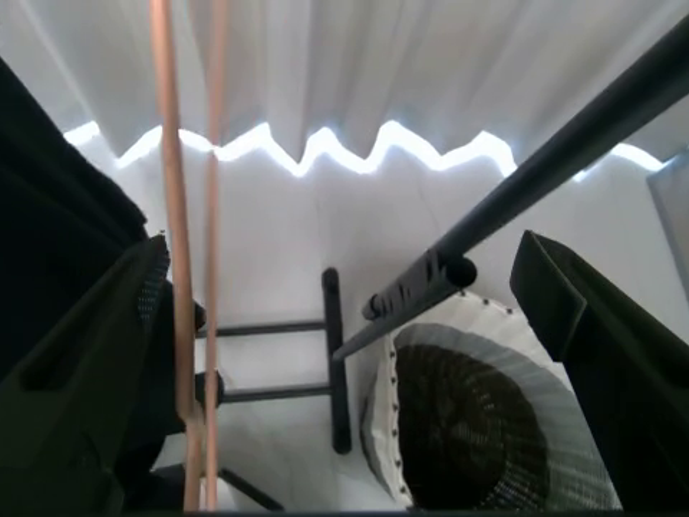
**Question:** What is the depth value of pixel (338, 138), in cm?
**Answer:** 116.6 cm

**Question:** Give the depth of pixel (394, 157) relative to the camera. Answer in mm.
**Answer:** 1198 mm

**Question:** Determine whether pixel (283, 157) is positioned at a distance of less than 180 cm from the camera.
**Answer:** yes

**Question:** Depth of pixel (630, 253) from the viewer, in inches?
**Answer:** 50.3 in

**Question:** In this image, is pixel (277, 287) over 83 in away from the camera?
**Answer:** no

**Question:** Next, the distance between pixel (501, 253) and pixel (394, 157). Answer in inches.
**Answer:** 14.3 in

